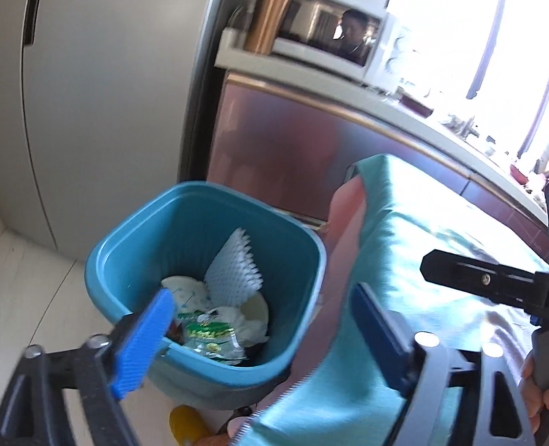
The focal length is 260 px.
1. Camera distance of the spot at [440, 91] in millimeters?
roughly 930 mm
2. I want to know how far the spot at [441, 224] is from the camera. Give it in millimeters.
roughly 287 mm
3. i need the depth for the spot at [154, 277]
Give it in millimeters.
roughly 304 mm
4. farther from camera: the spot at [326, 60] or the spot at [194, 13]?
the spot at [326, 60]
